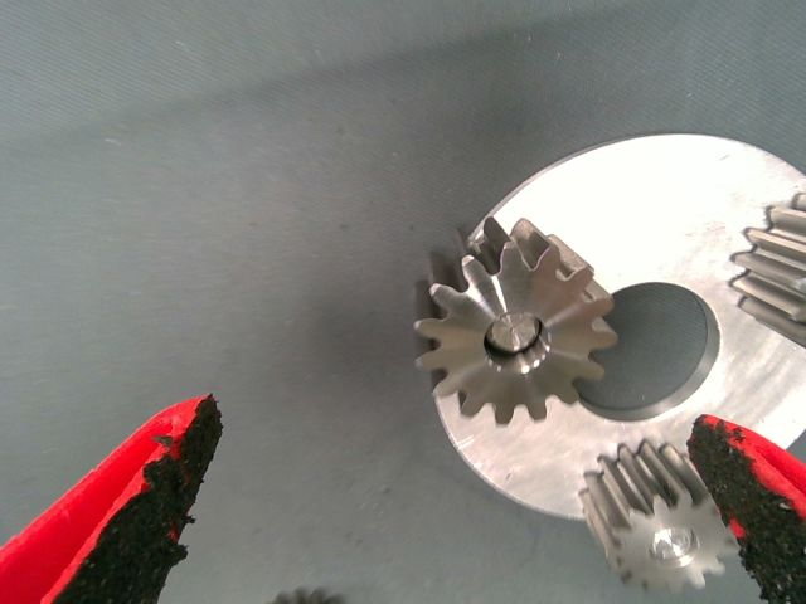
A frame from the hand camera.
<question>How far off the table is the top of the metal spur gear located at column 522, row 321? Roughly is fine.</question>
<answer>4cm</answer>
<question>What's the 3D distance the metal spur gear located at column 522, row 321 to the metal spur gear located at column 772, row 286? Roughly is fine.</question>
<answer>8cm</answer>
